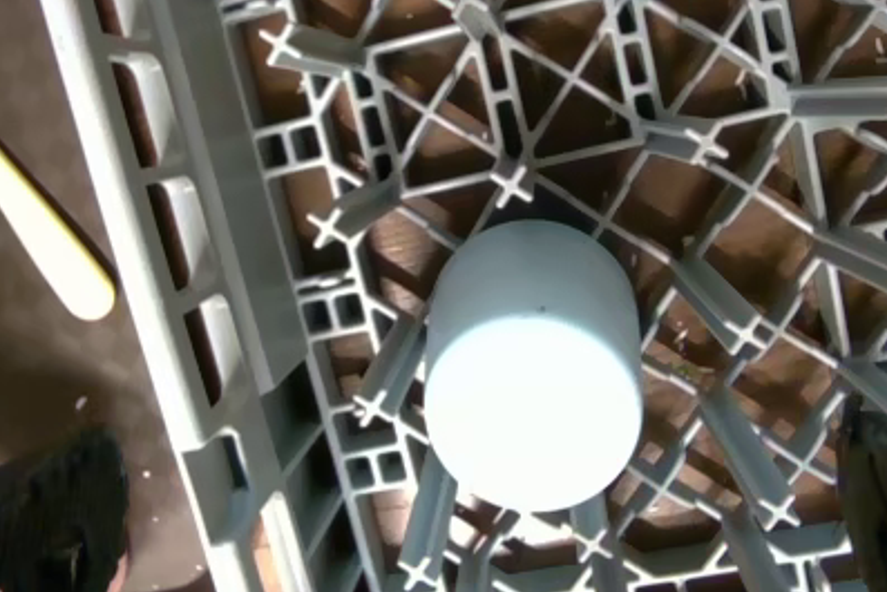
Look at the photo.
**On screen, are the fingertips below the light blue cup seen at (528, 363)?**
yes

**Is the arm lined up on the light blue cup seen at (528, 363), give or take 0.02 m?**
no

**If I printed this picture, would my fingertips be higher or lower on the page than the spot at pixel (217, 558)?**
higher

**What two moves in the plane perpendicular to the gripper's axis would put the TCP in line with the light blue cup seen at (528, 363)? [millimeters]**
right by 15; down by 41

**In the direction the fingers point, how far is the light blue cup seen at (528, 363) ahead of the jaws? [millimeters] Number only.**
81

